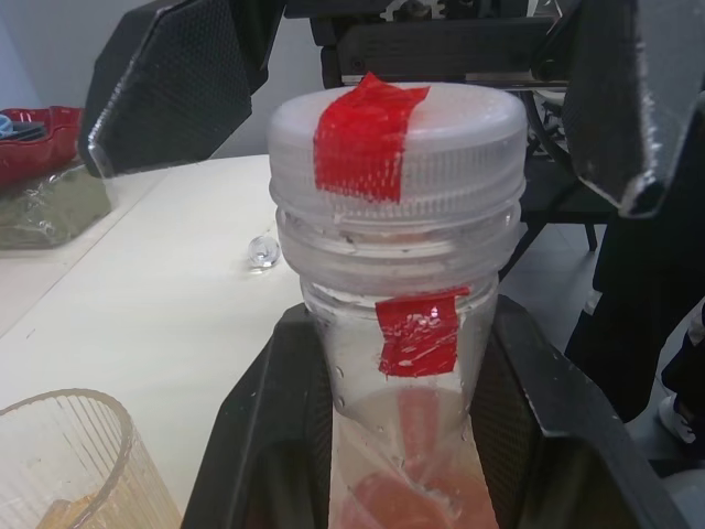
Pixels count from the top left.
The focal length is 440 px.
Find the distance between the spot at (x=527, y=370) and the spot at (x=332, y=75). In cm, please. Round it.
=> The real-world distance between the spot at (x=527, y=370) and the spot at (x=332, y=75) is approximately 9 cm.
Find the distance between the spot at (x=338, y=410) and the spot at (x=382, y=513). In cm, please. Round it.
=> The real-world distance between the spot at (x=338, y=410) and the spot at (x=382, y=513) is approximately 3 cm.
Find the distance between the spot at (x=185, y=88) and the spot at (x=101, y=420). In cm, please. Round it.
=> The real-world distance between the spot at (x=185, y=88) and the spot at (x=101, y=420) is approximately 14 cm.
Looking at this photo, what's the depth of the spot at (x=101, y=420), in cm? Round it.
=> In camera coordinates, the spot at (x=101, y=420) has a depth of 15 cm.
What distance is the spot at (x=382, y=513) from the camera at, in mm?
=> The range from the camera to the spot at (x=382, y=513) is 88 mm.
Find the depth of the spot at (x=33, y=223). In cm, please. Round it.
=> The depth of the spot at (x=33, y=223) is 44 cm.
